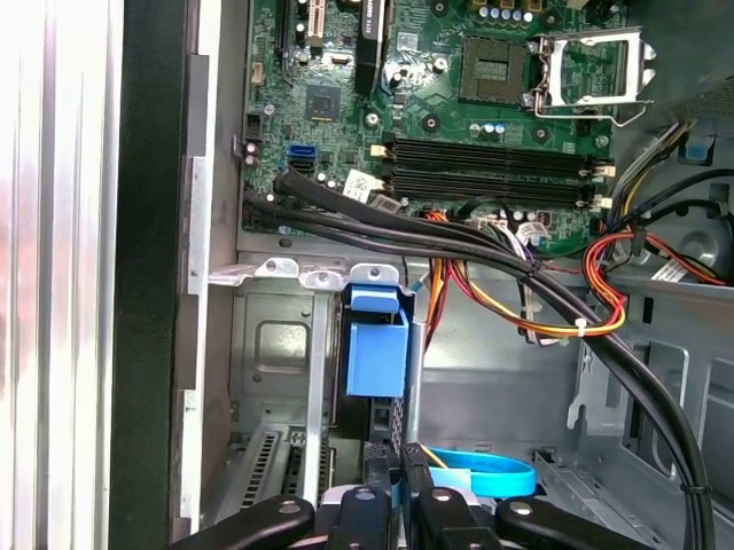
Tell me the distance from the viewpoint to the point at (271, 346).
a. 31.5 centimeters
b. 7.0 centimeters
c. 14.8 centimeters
a.
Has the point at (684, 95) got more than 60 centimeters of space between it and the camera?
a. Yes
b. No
b.
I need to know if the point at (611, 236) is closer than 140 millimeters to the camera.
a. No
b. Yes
a.
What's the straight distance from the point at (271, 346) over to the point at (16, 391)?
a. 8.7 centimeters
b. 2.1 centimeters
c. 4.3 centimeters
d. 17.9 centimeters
d.
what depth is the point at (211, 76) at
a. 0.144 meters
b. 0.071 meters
a.
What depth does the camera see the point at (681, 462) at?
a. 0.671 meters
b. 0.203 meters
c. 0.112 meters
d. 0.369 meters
b.
